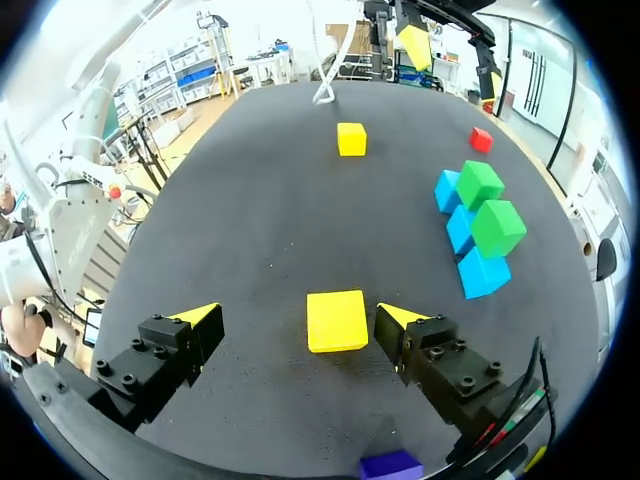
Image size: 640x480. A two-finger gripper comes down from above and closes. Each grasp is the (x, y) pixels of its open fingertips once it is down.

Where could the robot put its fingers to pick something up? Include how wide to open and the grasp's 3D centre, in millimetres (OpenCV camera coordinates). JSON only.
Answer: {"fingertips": [[293, 331], [377, 325]], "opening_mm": 50, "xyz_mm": [18, 58, 116]}

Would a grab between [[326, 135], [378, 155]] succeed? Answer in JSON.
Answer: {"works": true}

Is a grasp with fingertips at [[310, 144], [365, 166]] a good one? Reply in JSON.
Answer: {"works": false, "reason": "slips"}

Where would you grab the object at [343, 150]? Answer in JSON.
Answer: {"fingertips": [[328, 144], [371, 144]]}

